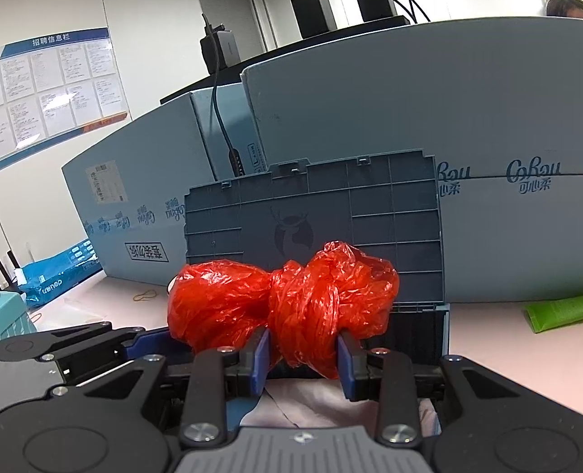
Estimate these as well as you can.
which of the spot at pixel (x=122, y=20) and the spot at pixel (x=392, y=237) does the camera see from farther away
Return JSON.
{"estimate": "spot at pixel (x=122, y=20)"}
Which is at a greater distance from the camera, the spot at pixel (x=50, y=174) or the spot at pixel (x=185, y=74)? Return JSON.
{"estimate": "spot at pixel (x=185, y=74)"}
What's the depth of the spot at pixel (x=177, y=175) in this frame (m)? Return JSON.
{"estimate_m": 0.42}
